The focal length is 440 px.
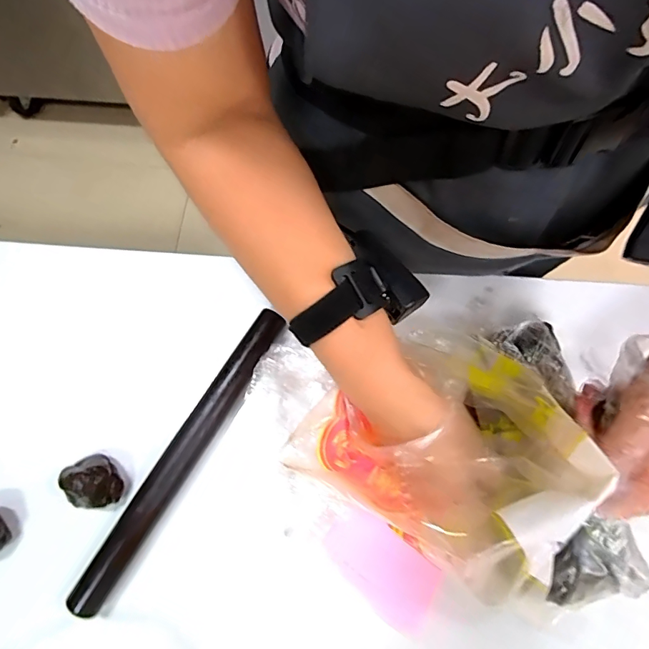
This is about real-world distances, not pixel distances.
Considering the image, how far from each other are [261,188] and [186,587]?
314 mm

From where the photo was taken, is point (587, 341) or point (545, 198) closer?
point (545, 198)

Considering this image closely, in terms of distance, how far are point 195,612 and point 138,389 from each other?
0.259 m

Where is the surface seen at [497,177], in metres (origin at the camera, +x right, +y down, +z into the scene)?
(0.116, -0.098, 0.296)

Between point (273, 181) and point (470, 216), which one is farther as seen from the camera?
point (470, 216)

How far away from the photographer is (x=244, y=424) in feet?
1.228

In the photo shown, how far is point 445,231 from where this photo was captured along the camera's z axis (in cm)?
32.4

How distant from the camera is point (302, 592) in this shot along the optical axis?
1.170 feet

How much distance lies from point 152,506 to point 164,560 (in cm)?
5.0

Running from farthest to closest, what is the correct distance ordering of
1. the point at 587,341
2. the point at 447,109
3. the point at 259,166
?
the point at 587,341, the point at 259,166, the point at 447,109

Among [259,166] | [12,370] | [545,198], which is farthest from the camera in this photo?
[12,370]

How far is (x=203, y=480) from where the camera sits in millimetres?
365

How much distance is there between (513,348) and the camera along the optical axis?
326mm

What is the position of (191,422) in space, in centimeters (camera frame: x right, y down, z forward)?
(-10.8, 8.0, 36.1)

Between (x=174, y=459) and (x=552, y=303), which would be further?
(x=552, y=303)

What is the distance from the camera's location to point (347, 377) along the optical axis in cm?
28.3

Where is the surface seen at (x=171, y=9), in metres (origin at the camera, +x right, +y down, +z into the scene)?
(-0.063, -0.130, 0.182)

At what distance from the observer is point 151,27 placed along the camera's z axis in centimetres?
18.8

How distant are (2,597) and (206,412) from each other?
0.209 meters

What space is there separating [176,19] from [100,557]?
1.161ft

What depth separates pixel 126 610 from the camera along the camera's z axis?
34.4 cm

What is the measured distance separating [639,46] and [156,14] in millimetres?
198

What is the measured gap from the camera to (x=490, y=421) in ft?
1.136
